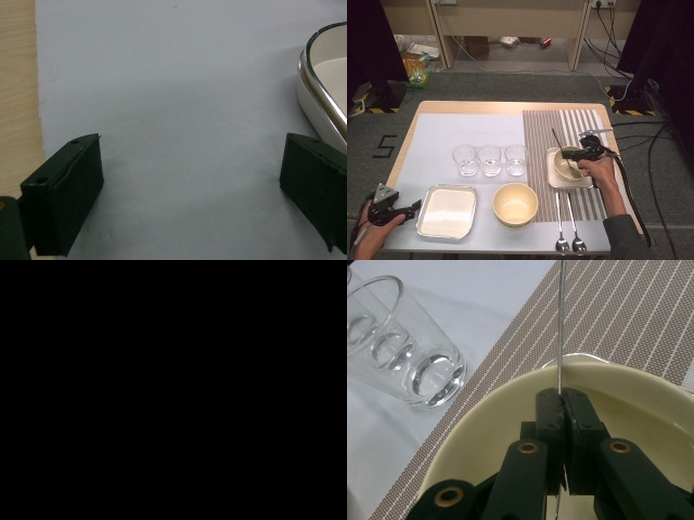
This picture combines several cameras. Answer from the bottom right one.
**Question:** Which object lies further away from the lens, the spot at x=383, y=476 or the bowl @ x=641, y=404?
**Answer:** the spot at x=383, y=476

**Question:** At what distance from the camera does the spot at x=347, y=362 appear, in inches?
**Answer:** 6.0 in

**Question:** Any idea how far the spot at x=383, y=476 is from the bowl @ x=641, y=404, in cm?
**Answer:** 20.4 cm

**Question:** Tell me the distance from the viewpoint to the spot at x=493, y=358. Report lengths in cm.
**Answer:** 21.9 cm

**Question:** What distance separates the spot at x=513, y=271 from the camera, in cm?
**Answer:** 26.8 cm

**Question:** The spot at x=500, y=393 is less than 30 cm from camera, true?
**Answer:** yes

